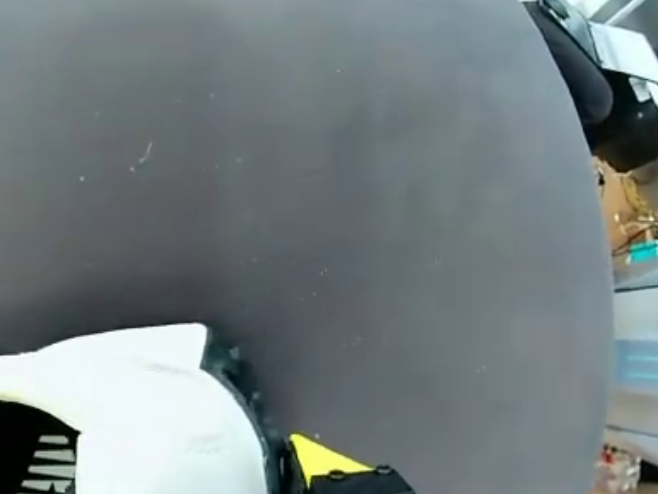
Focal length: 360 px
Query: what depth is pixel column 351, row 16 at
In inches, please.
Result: Pixel column 351, row 16 sits about 8.4 inches away.
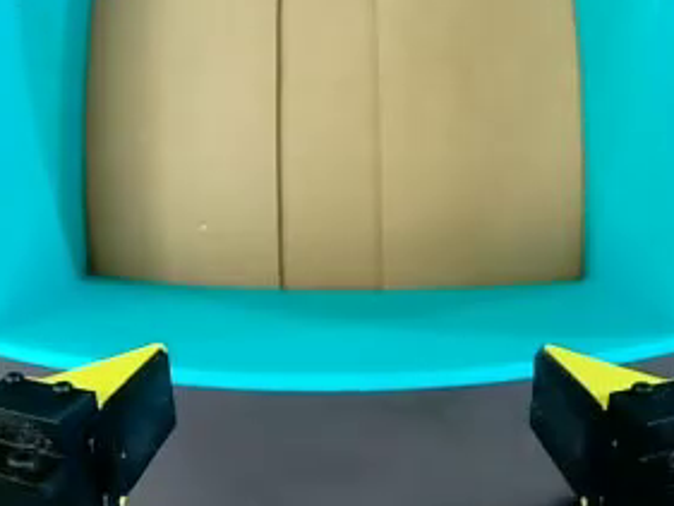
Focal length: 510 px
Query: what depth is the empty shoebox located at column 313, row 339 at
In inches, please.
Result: The empty shoebox located at column 313, row 339 sits about 10.0 inches away.
